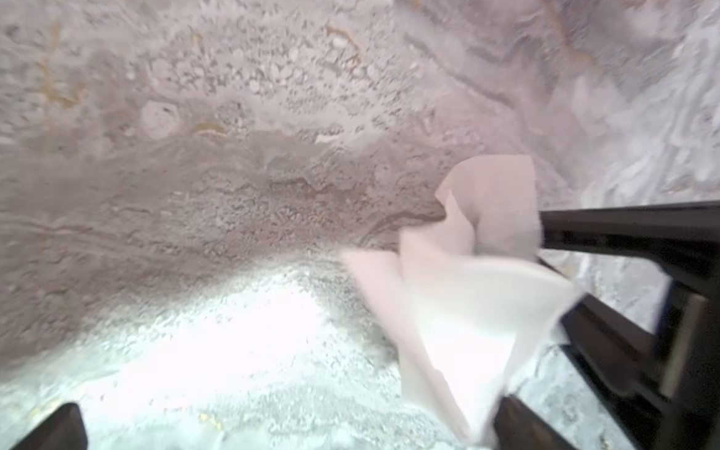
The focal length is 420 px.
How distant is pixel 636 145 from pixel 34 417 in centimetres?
26.7

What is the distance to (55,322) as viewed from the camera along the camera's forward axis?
10.5cm

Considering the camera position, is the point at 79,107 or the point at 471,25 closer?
the point at 79,107

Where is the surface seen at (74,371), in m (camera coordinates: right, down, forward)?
(-0.081, 0.039, 0.110)

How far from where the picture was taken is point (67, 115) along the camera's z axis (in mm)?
96

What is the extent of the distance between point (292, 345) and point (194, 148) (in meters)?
0.072

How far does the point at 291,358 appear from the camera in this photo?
14.8 centimetres

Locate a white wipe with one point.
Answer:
(473, 321)

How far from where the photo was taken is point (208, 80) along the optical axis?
0.113 m

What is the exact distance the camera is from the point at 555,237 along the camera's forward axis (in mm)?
153

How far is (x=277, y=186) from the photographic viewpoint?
0.131m

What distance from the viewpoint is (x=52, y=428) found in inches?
3.09

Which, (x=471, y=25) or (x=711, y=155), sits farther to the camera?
(x=711, y=155)

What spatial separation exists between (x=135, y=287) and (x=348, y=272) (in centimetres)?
7.2

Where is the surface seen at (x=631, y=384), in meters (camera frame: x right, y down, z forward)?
(0.074, 0.041, 0.136)

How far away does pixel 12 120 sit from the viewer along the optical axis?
0.089 metres

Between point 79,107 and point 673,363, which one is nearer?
point 79,107

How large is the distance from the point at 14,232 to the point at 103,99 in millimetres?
40
